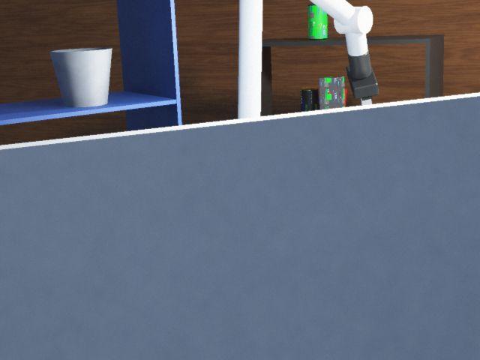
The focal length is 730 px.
Input: Grasp planning: width of the cup at column 82, row 76? Reply in plain English.
Output: I'd put it at 7.0 centimetres.
Input: From the camera, how far is the cup at column 82, row 76? Reply in plain English.
Output: I'd say 98.8 centimetres.
